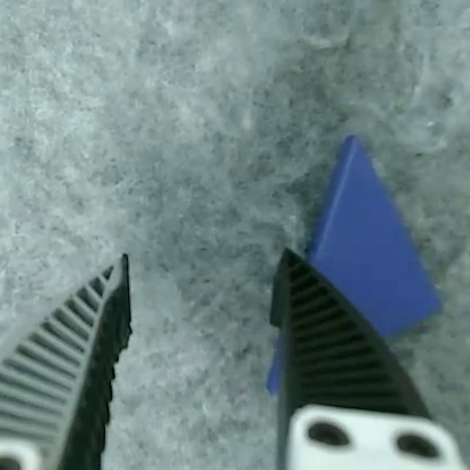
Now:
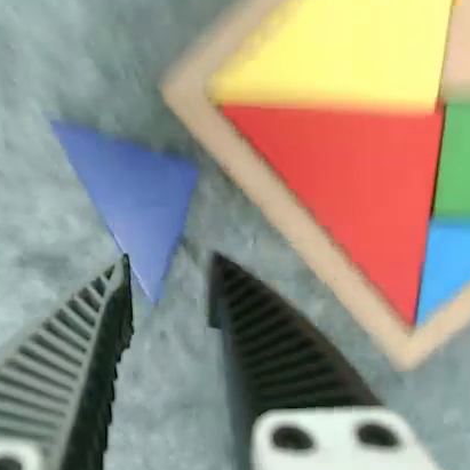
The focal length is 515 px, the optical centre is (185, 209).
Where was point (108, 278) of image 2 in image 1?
on the gripper
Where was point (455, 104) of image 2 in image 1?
out of view
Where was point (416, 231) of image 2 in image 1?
out of view
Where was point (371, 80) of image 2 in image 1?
out of view
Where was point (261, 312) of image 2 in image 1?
on the gripper
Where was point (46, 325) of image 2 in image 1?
on the gripper
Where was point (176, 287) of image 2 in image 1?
[461, 294]
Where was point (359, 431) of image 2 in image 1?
on the gripper
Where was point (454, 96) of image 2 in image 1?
out of view
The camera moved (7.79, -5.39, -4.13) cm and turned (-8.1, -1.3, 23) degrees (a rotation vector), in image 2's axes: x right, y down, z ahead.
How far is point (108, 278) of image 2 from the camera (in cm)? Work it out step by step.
Same point in image 1: it moves with the camera, so can't triangulate
Estimated depth ≈ 11.7 cm
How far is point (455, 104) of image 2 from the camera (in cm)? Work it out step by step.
Same point in image 1: out of view, so can't triangulate
Estimated depth ≈ 15.3 cm
